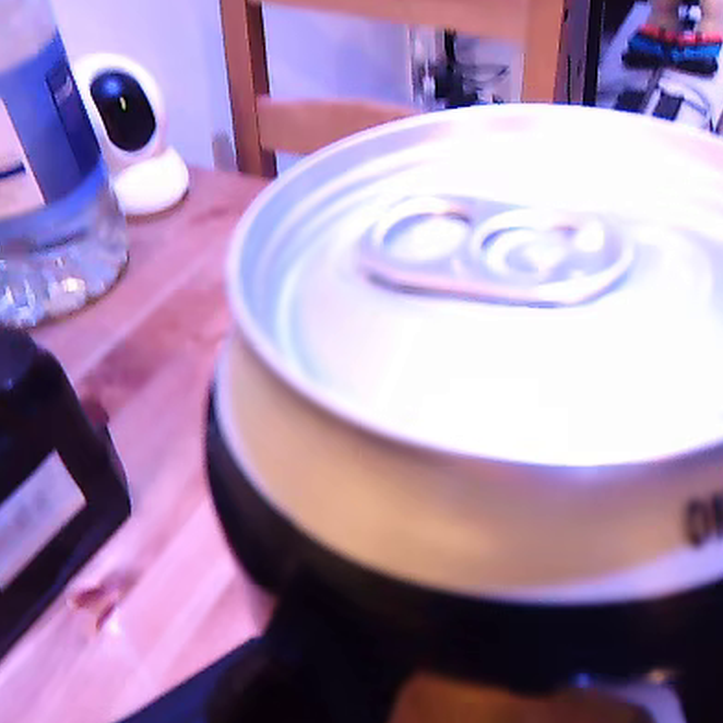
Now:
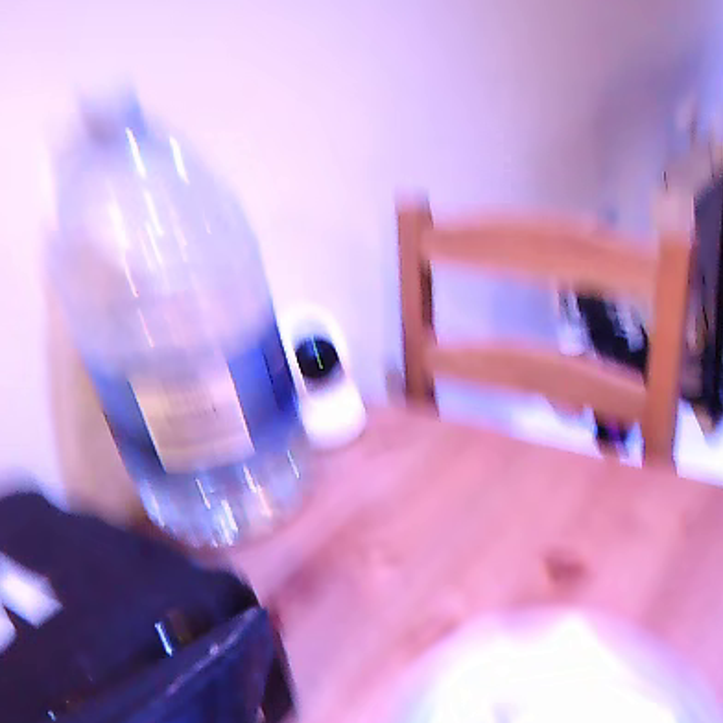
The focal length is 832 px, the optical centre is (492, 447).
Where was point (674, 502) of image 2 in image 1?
hidden
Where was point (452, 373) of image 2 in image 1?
[291, 133]
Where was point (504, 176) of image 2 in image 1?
out of view
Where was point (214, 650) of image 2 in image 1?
on the gripper
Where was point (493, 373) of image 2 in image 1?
[340, 134]
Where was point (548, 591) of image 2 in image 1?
hidden
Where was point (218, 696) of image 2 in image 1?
on the gripper
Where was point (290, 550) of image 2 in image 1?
[107, 329]
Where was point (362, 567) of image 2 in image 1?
[196, 345]
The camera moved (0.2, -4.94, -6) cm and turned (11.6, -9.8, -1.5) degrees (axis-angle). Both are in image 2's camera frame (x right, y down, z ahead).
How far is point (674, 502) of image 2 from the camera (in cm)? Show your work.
Same point in image 1: hidden, so can't triangulate
Depth ≈ 70.4 cm
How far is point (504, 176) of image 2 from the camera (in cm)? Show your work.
Same point in image 1: out of view, so can't triangulate
Depth ≈ 115.7 cm
